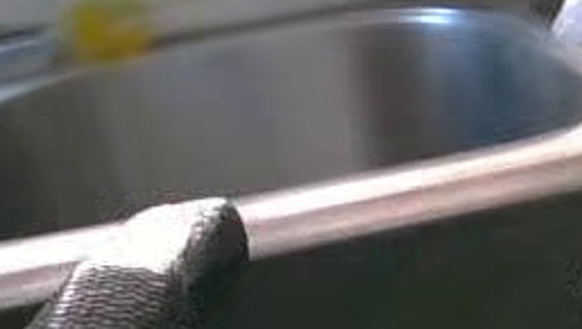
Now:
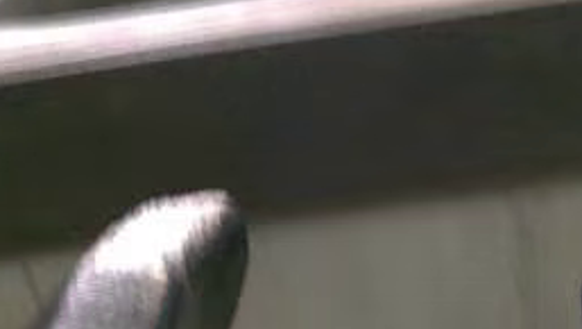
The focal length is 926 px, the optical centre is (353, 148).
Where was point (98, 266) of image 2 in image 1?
on the gripper
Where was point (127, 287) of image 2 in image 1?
on the gripper
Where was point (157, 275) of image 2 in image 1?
on the gripper
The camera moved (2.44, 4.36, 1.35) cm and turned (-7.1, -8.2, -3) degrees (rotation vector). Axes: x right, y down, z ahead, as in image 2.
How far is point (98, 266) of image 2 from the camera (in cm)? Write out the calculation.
Match in image 1: it moves with the camera, so can't triangulate
Estimated depth ≈ 7.7 cm
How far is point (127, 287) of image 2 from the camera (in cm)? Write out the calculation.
Match in image 1: it moves with the camera, so can't triangulate
Estimated depth ≈ 7.4 cm
